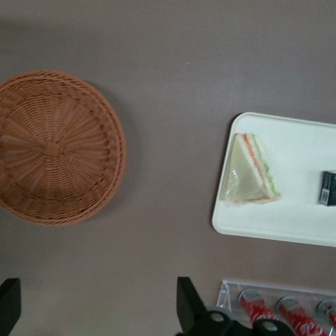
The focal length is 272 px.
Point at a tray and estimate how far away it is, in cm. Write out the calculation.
Position in the image: (302, 227)
Endpoints: (284, 240), (298, 119)
Size in the image = √((298 - 284)² + (240 - 119)²) = 122 px
True size ≈ 26.9 cm
Distance from the camera = focal length × true size / size in the image = 272 × 26.9 / 122 = 60.0 cm
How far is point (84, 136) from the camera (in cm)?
54.5
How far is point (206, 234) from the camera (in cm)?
61.0
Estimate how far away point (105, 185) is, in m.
0.538
